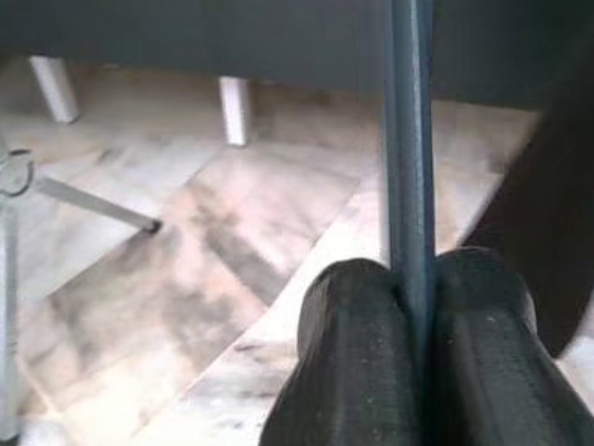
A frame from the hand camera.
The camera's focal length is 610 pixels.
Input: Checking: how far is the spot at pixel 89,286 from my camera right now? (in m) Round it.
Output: 1.01 meters
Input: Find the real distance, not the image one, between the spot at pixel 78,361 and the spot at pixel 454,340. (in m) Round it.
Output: 0.93 meters
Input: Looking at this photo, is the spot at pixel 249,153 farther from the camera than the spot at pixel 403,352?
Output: yes
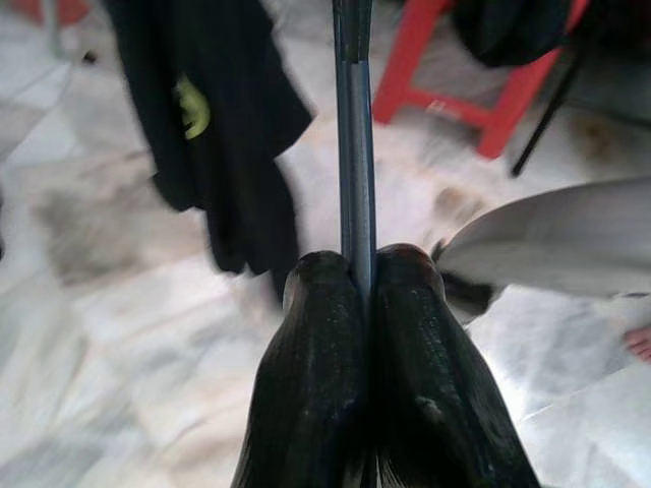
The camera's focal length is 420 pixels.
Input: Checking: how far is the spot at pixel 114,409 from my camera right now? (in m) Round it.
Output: 0.78 meters
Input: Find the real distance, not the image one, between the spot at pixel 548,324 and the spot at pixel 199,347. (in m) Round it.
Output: 0.72 meters
